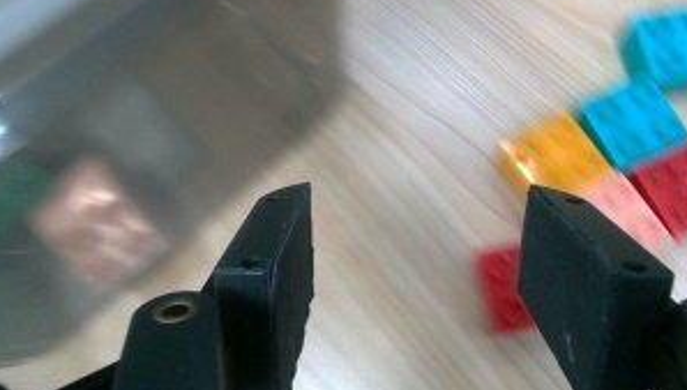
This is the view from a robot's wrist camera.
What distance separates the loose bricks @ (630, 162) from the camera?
7.4 inches.
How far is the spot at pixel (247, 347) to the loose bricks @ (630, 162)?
6.8 inches.
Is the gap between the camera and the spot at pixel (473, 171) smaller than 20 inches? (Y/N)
Y.
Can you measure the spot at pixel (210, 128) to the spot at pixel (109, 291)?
3.3 inches.
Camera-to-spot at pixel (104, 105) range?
9.6 inches.
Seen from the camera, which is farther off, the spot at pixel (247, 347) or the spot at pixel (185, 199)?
The spot at pixel (185, 199).
